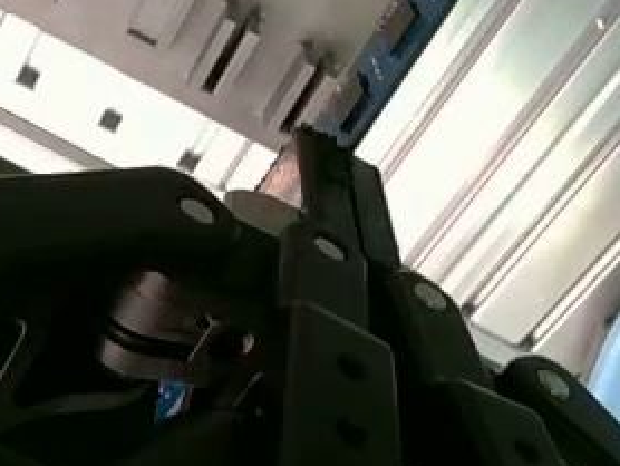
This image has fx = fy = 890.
The distance from the camera to the spot at (246, 362) is 4.3 inches.
In this image, the depth of the spot at (302, 16) is roughly 14.3 inches.
Comparing how far the spot at (402, 25) and the spot at (409, 460) are from the camera, the nearer is the spot at (409, 460).
For the spot at (449, 246) versus the spot at (311, 322), the deeper object is the spot at (449, 246).
From where the picture was taken, the spot at (596, 99) is about 15.5 inches away.
